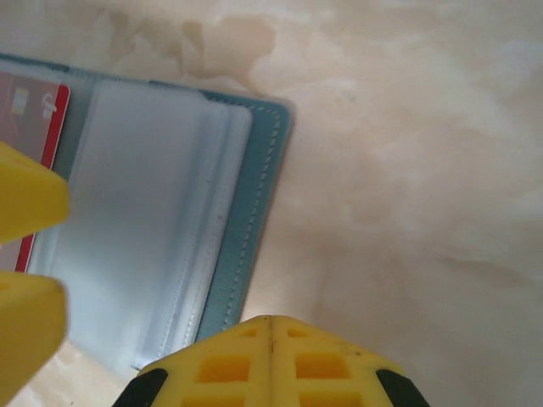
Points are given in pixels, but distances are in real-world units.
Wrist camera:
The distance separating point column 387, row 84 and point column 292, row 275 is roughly 0.07 m.
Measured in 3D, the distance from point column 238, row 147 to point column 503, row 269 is 0.09 m.
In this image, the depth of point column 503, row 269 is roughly 0.09 m.
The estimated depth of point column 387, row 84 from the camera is 0.11 m.
